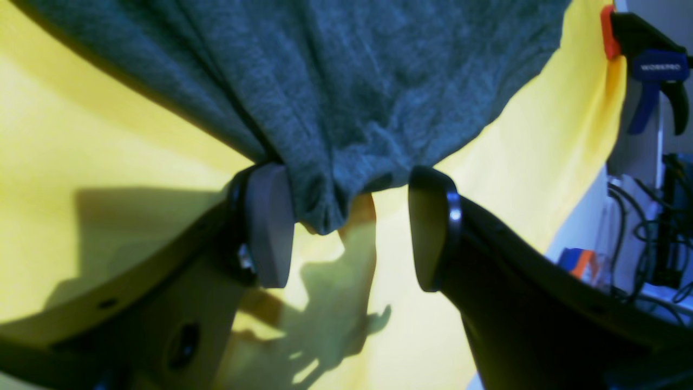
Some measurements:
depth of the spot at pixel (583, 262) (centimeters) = 30
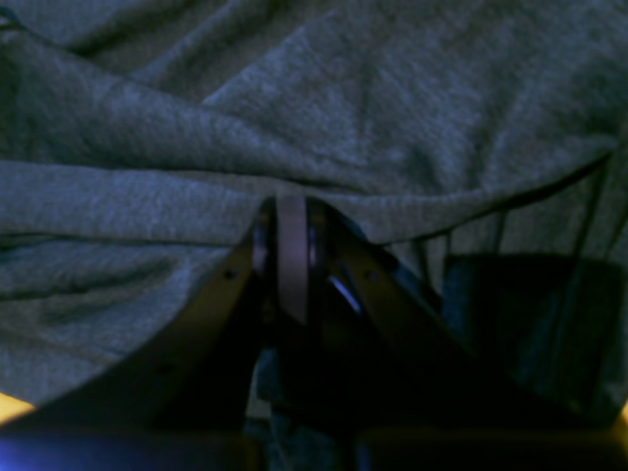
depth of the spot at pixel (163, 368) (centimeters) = 6
